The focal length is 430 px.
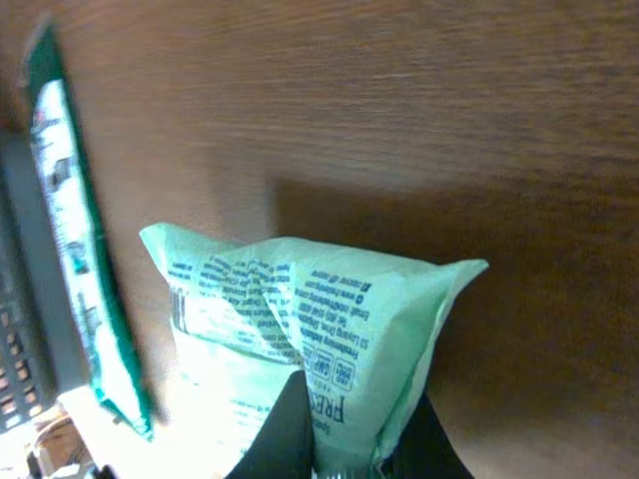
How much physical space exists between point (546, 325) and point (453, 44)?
0.191 ft

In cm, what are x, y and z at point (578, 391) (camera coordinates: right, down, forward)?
(5.0, 2.9, 7.9)

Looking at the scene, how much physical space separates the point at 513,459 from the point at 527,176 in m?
0.064

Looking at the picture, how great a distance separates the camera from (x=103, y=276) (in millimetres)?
313

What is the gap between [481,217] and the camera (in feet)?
0.286

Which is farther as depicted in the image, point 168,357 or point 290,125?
point 168,357

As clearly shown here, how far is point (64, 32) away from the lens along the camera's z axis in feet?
0.958

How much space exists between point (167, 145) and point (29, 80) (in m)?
0.240

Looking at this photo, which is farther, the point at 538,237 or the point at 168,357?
the point at 168,357

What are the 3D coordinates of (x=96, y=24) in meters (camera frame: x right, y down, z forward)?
(-0.121, -0.117, 0.241)

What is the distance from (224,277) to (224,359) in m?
0.024

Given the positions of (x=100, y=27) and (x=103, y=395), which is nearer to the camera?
(x=100, y=27)

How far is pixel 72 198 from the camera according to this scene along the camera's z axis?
315 millimetres

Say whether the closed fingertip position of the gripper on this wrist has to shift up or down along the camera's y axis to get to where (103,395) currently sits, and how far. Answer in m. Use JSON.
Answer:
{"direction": "down", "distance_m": 0.097}

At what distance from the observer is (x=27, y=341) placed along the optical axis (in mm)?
486

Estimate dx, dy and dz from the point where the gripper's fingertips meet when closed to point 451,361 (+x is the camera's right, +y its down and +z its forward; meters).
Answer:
(0.026, -0.005, 0.007)

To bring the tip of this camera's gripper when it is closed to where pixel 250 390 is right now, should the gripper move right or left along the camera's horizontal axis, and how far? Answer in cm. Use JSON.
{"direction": "left", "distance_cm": 2.4}

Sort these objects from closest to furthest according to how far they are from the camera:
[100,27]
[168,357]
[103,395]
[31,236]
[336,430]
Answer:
1. [336,430]
2. [100,27]
3. [168,357]
4. [103,395]
5. [31,236]

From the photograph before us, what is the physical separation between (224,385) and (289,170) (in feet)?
0.216

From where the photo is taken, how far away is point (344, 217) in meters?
0.120

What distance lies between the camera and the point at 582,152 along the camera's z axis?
0.230 feet

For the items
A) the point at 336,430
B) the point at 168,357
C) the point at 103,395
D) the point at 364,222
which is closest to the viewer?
the point at 336,430

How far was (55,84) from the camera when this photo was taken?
1.026 ft

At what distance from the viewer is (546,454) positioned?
0.287 feet

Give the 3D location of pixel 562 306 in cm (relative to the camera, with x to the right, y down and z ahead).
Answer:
(4.6, 1.3, 7.8)

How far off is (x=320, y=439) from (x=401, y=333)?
0.021 meters

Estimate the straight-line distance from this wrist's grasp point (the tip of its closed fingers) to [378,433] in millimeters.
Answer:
29
